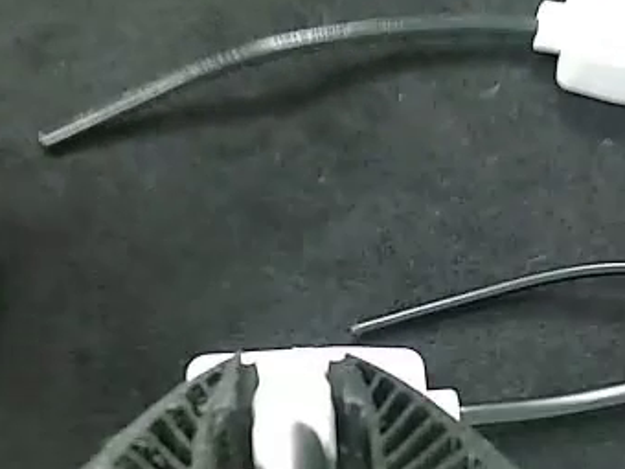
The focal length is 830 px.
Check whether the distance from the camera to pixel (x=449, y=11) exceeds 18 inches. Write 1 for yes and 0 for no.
0
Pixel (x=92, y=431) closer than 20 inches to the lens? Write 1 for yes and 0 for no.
1
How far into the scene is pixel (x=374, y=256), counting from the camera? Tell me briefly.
Depth: 7.8 inches.
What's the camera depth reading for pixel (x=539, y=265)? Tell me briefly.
Close to 7.8 inches.
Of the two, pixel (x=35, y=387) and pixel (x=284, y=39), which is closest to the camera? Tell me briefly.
Going with pixel (x=35, y=387).
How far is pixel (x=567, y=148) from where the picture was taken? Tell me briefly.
Around 8.2 inches.
